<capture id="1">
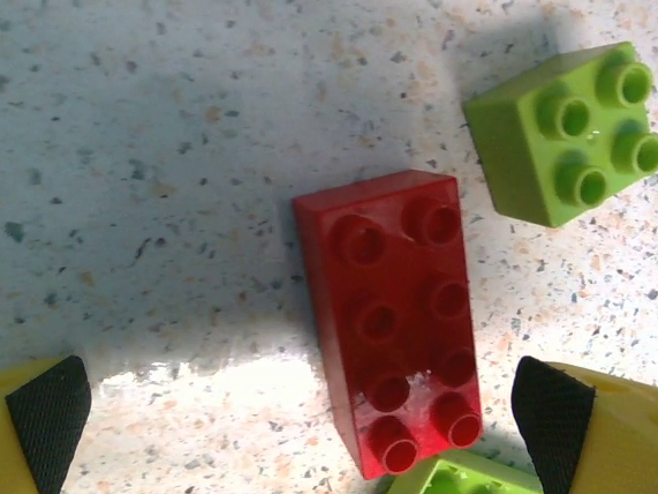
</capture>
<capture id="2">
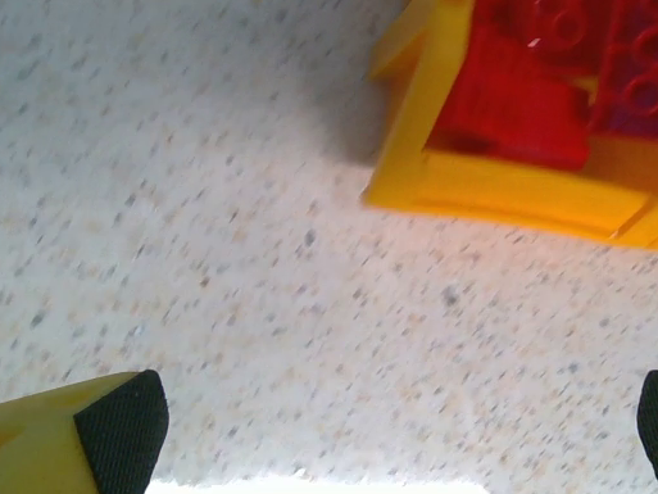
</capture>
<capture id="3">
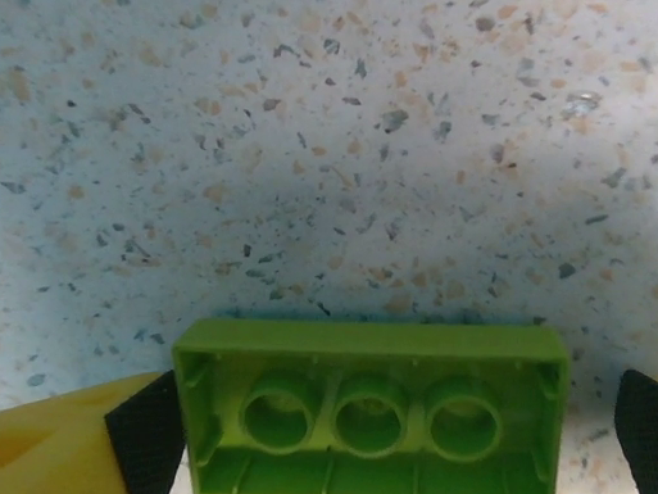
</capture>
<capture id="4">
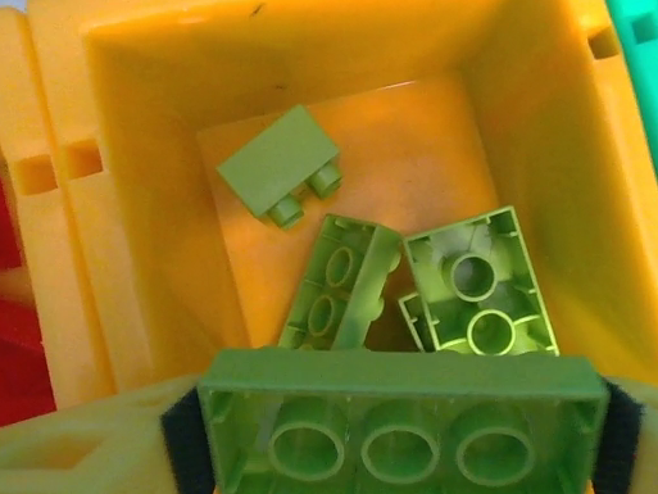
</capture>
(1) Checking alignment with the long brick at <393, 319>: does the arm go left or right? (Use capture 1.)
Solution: Right.
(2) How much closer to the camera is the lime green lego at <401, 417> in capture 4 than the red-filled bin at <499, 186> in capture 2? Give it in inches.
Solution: 3.8 in.
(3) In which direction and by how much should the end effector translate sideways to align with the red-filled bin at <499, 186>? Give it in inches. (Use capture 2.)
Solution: Right by 1.3 in.
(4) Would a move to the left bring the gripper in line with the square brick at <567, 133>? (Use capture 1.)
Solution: No.
